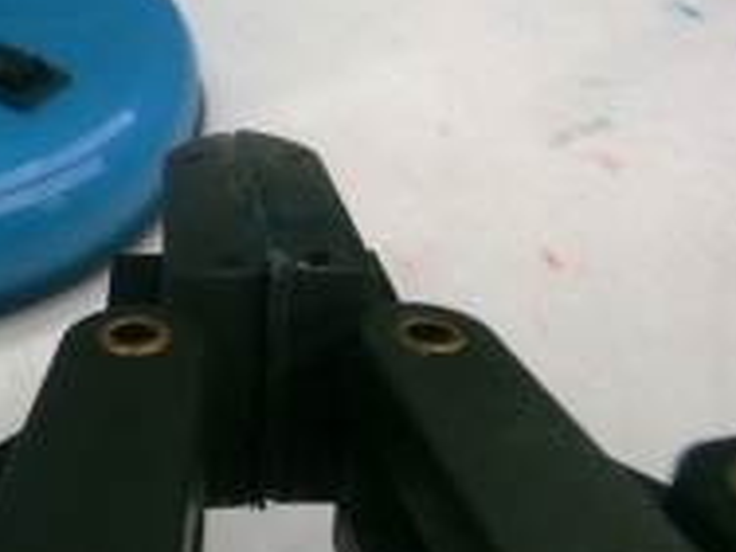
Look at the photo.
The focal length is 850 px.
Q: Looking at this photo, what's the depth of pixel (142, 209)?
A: It's about 17.8 cm away.
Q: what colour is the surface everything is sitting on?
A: it's white, with a few coloured marks on it.
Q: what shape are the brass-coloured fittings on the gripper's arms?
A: round rings
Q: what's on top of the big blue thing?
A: there's a small dark object on top of it, partly cut off by the edge of the photo.
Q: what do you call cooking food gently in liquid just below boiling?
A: simmering
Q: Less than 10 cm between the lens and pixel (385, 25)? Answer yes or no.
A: No.
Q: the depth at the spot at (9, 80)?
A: I'd say 16.9 cm.
